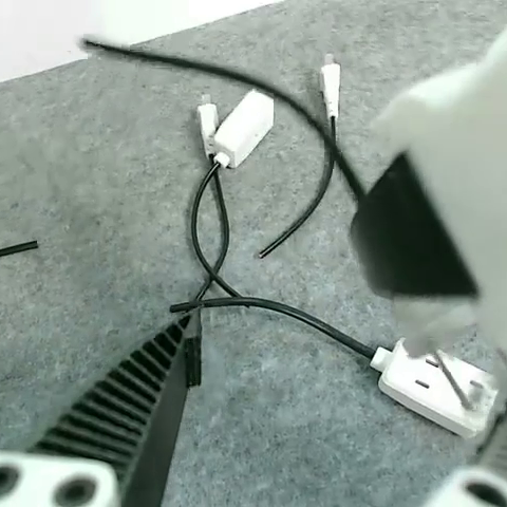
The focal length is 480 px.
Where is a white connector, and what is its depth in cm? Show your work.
Position in the image: (416, 382)
Opposite edges: (418, 413), (447, 355)
Apparent span = √((447 - 418)² + (413 - 355)²) = 65 px
Real span ≈ 3.2 cm
Depth = focal length · real span / apparent span = 480 · 3.2 / 65 = 23.6 cm
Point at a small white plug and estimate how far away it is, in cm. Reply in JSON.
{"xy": [330, 74], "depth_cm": 35.0}
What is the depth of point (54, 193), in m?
0.357
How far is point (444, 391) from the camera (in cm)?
22.5
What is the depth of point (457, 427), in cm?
22.7
